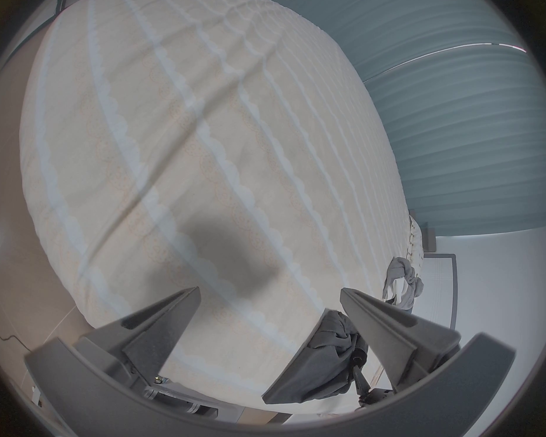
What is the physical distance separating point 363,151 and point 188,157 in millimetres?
484

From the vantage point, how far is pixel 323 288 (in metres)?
0.23

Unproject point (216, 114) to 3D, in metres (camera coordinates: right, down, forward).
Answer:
(-0.060, -0.112, 0.139)

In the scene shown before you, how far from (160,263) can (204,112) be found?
0.15 m

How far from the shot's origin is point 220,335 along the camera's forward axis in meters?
0.13

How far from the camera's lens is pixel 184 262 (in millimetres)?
115

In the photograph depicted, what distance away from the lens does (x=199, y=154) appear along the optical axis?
0.421 ft

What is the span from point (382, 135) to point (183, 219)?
1.05 metres

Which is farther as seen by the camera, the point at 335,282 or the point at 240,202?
the point at 335,282

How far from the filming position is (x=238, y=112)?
0.510ft

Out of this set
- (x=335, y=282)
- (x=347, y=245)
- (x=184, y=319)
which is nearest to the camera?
(x=184, y=319)

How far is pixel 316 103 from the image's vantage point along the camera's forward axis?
0.27 metres

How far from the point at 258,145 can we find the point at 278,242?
0.387 feet

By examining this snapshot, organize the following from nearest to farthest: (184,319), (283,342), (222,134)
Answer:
(184,319), (222,134), (283,342)

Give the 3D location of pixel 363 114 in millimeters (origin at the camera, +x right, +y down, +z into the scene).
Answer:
(386, -435, 507)

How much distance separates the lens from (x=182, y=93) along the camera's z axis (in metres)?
0.11

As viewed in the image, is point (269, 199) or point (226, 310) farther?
point (269, 199)

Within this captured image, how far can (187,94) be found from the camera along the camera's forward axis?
0.385 feet

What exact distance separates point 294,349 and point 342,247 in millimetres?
193

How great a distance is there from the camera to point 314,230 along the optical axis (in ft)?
0.73

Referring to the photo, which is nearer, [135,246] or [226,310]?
[135,246]

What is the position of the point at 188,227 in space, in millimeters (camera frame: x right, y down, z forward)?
(-73, 8, 120)
